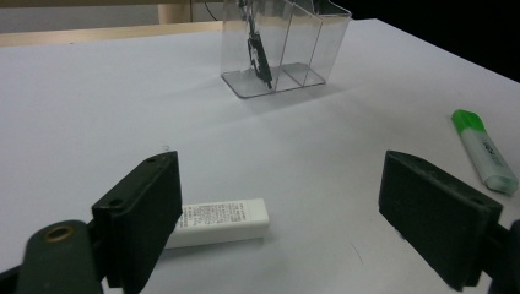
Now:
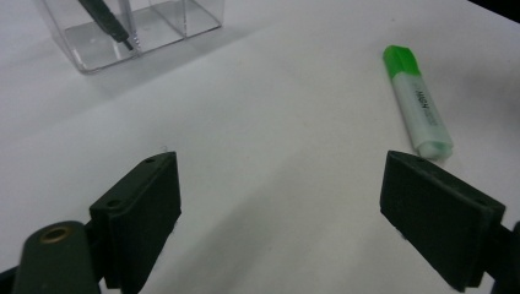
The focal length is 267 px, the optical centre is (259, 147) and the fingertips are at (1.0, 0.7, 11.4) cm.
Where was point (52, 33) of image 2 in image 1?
[222, 73]
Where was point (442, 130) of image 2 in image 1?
[507, 170]
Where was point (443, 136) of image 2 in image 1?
[508, 174]
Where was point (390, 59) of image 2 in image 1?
[458, 118]
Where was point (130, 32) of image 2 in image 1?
[272, 77]
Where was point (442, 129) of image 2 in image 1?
[507, 169]
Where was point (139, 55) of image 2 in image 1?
[274, 92]
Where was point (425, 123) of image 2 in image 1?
[491, 163]
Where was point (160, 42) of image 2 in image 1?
[286, 87]
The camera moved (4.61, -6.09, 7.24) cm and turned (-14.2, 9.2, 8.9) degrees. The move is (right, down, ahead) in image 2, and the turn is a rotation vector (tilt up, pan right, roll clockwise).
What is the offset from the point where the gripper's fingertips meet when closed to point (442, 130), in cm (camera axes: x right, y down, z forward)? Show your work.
Match in image 1: (507, 170)
Lens distortion: small
With the camera's turn undone = (507, 170) rotated by (14.2, -9.2, -8.9) degrees = (438, 73)
Shift in y = 73 − 130 = -57 px
Pixels from centre = 73 − 147 = -74 px
Depth = (focal length × move down − pixels from centre × move ahead) ÷ shift = (267 × (-6.09) − (-74) × 7.24) ÷ (-57) = (-1626.03 − (-535.76)) ÷ (-57) = -1090.27 ÷ (-57) = 19.1 cm
Right of the camera = (x − centre x) × depth ÷ focal length = (442 − 259) × 19.1 ÷ 267 = 13.1 cm
Down from the camera = (y − centre y) × depth ÷ focal length = (130 − 147) × 19.1 ÷ 267 = -1.2 cm
Offset = (right, down, depth) − fingertips = (13.1, -1.2, 19.1) − (1.0, 0.7, 11.4) = (12.1, -1.9, 7.7) cm
Between the fingers? no
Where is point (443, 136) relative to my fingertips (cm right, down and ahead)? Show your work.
Match in image 1: (508, 174)
Lens distortion: small
With the camera's turn undone = (508, 174) rotated by (14.2, -9.2, -8.9) degrees = (438, 76)
Shift in y = 76 − 136 = -60 px
Pixels from centre = 76 − 147 = -71 px
Depth = (focal length × move down − pixels from centre × move ahead) ÷ shift = (267 × (-6.09) − (-71) × 7.24) ÷ (-60) = (-1626.03 − (-514.04)) ÷ (-60) = -1111.99 ÷ (-60) = 18.5 cm
Right of the camera = (x − centre x) × depth ÷ focal length = (443 − 259) × 18.5 ÷ 267 = 12.7 cm
Down from the camera = (y − centre y) × depth ÷ focal length = (136 − 147) × 18.5 ÷ 267 = -0.8 cm
Offset = (right, down, depth) − fingertips = (12.7, -0.8, 18.5) − (1.0, 0.7, 11.4) = (11.7, -1.5, 7.1) cm
Between the fingers? no
